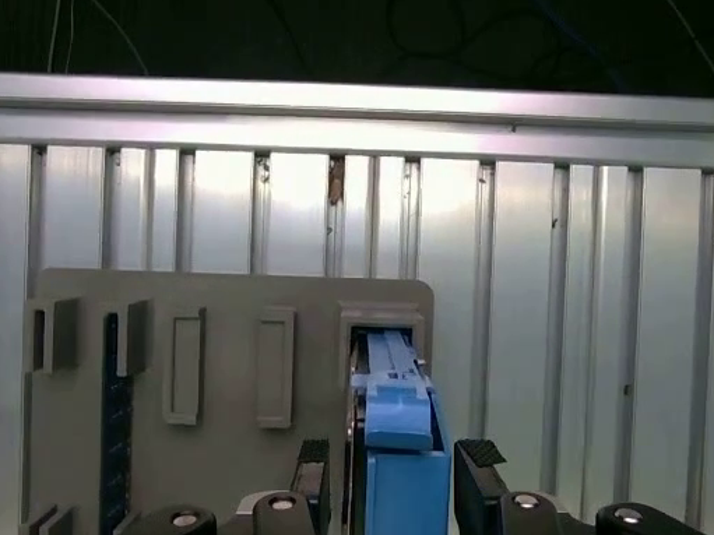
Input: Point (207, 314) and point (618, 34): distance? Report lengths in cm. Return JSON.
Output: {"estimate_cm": 114.7}
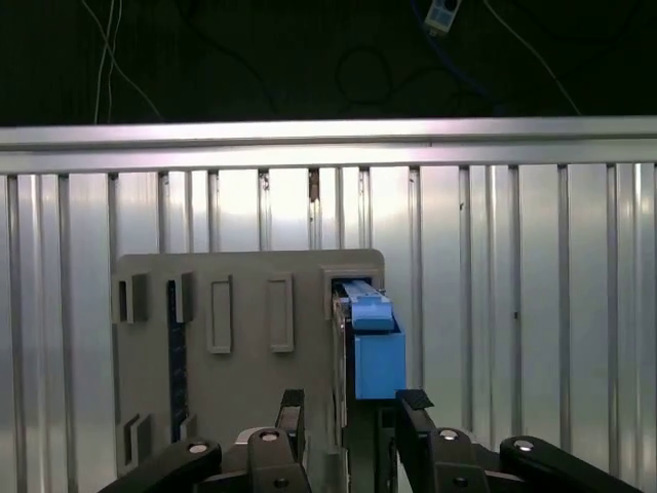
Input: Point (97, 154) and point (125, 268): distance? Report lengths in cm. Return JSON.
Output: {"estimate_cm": 9.5}
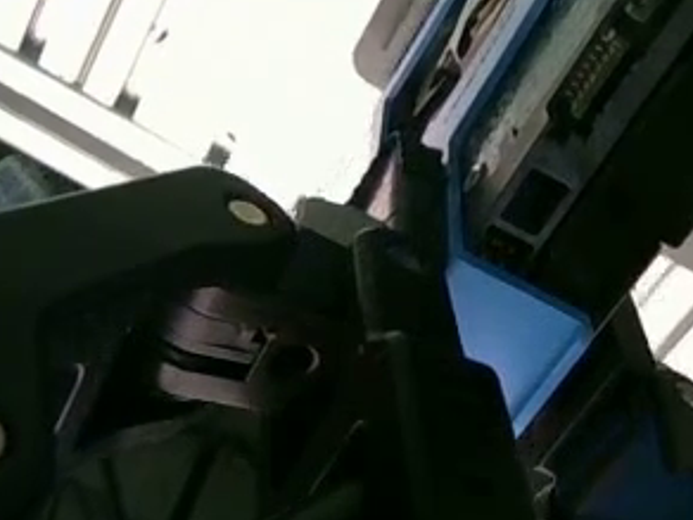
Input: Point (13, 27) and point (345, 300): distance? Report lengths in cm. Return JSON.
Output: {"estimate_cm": 30.1}
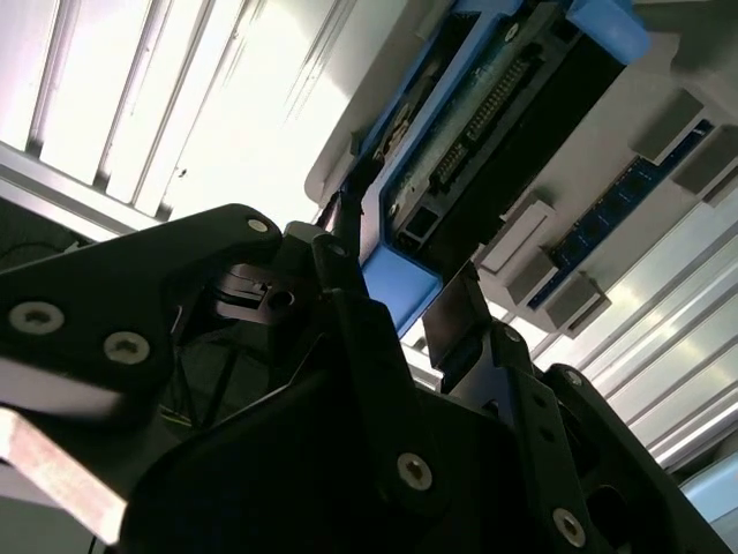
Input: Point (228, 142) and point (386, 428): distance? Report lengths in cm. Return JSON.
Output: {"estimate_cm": 23.9}
